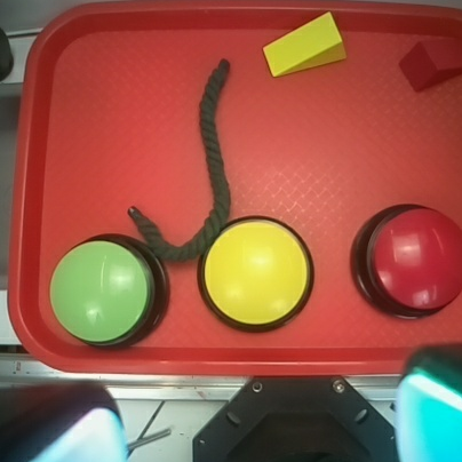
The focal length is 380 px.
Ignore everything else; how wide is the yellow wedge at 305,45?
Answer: about 32 mm
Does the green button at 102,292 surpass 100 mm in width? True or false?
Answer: false
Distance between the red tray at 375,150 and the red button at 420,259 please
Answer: about 101 mm
